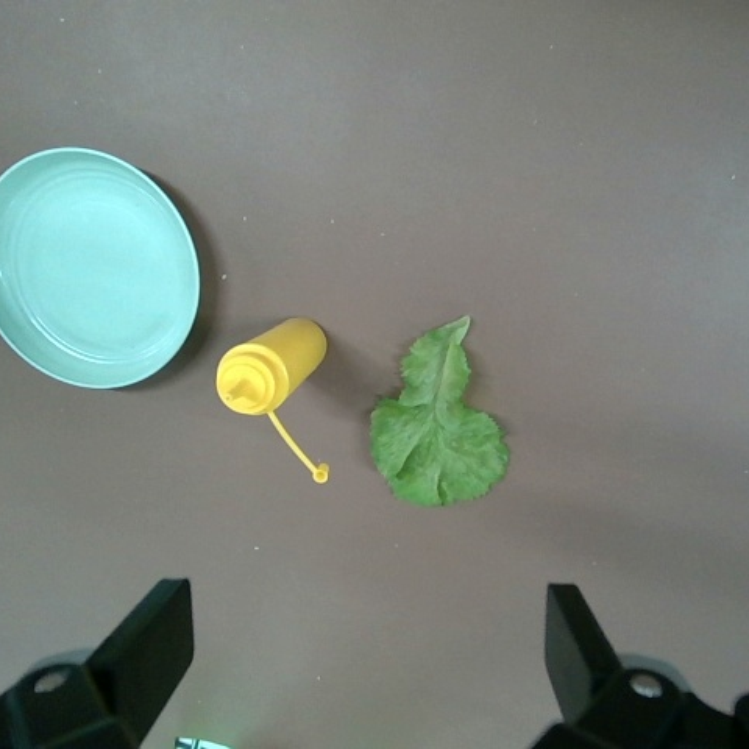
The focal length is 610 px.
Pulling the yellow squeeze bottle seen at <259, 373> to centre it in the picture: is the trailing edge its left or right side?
left
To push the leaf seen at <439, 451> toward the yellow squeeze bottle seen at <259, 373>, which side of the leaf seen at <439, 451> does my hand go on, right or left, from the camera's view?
right
